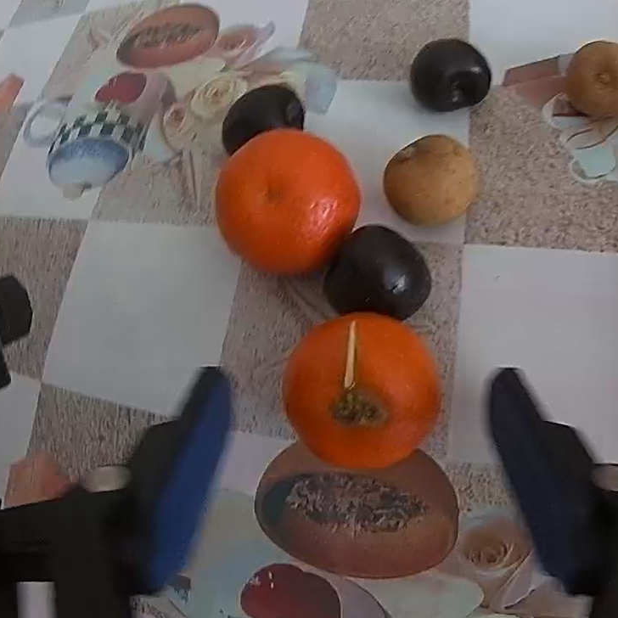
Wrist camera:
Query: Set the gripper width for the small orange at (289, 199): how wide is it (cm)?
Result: 3.8 cm.
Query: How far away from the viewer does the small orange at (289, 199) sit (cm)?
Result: 12.8 cm.
